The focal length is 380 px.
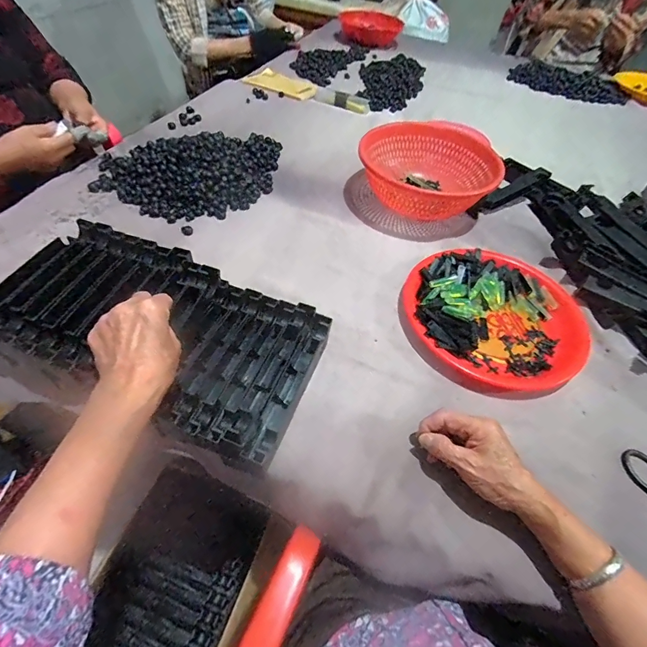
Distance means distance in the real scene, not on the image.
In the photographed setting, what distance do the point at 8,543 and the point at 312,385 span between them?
31.5cm

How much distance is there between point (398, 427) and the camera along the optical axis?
452 millimetres

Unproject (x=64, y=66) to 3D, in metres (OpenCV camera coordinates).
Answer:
(-0.598, -0.594, 0.867)

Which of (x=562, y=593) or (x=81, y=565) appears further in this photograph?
(x=562, y=593)

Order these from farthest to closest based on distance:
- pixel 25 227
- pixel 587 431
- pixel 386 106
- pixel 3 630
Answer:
pixel 386 106 > pixel 25 227 > pixel 587 431 > pixel 3 630

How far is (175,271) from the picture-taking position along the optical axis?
458mm

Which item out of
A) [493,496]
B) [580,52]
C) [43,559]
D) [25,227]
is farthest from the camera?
[580,52]

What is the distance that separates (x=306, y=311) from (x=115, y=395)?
23.9 cm

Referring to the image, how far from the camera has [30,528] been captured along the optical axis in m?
0.238

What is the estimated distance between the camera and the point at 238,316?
1.541 feet

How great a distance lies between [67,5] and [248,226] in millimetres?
1521

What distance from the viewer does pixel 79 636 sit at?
0.247 m

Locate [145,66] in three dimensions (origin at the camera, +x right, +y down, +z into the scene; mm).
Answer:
(-776, -1118, 1633)

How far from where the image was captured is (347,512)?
0.397 meters

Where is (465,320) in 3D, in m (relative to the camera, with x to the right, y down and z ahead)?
(0.206, -0.005, 0.545)

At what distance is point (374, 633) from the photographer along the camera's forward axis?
14.65 inches

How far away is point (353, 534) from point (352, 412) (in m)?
0.133

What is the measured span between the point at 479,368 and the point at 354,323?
0.594ft

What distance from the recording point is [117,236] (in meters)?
0.497

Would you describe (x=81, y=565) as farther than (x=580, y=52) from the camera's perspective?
No

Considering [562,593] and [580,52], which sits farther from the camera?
[580,52]

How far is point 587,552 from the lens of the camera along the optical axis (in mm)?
333

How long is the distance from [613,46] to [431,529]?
1.804 m
